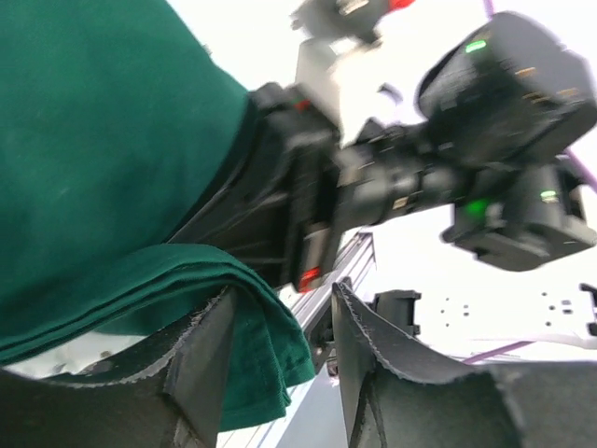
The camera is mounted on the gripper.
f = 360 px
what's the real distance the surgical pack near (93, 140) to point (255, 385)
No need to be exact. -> 0.14 metres
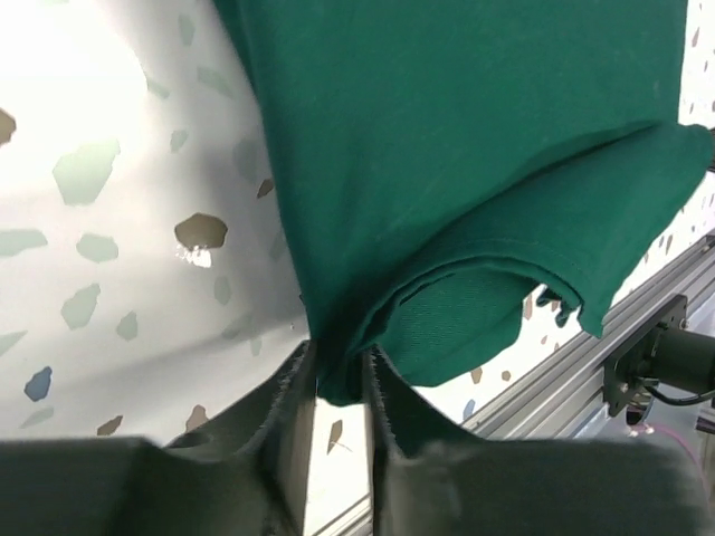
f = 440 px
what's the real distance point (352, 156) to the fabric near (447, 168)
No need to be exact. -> 0.04 metres
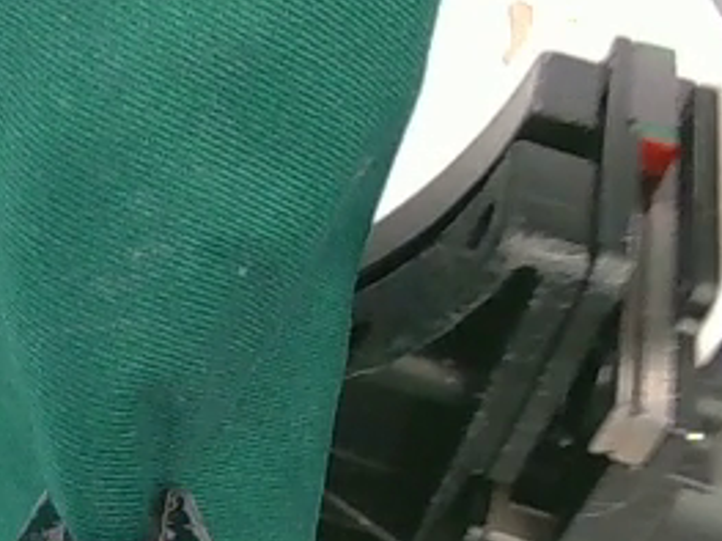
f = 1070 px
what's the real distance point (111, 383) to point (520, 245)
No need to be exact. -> 0.06 metres
